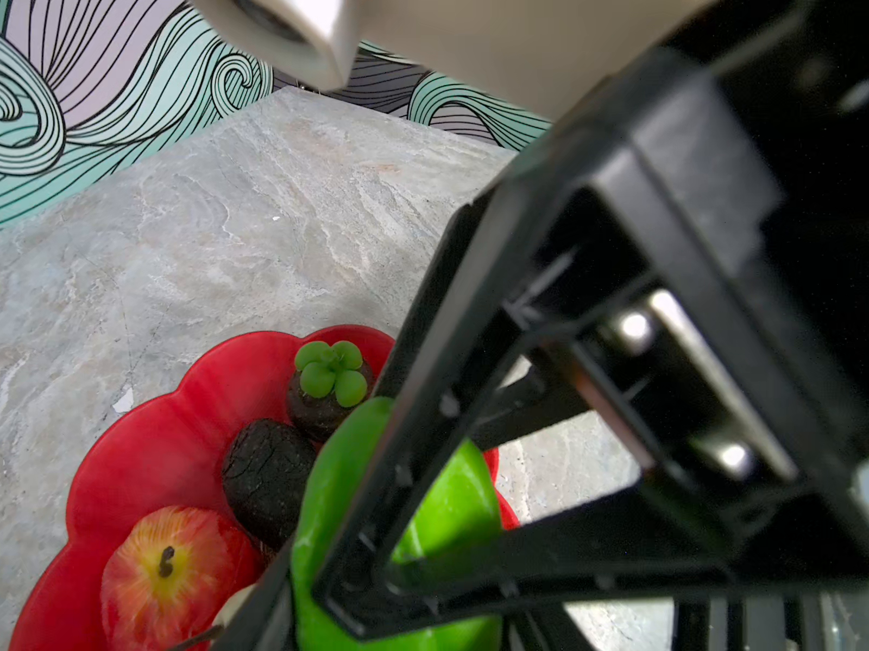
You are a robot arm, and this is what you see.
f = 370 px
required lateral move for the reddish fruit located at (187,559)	Left.
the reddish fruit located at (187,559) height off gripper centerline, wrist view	7.4 cm down.
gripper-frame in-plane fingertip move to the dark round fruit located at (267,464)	7.1 cm to the left, 6.7 cm down.
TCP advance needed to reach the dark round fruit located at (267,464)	9.5 cm.
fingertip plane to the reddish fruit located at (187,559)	4.7 cm.
